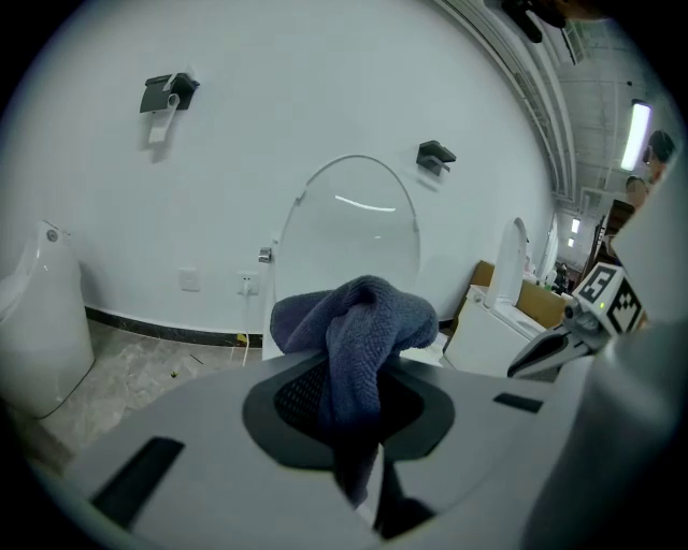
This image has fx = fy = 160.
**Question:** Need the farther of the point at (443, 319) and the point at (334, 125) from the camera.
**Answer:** The point at (443, 319)

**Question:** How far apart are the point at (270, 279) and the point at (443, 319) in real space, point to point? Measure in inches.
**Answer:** Approx. 54.2 inches

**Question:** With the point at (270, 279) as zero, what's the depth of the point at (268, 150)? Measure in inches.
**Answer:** Approx. 5.8 inches

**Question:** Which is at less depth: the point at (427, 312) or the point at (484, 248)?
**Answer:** The point at (427, 312)

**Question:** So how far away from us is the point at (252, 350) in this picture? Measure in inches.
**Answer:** Approx. 26.2 inches

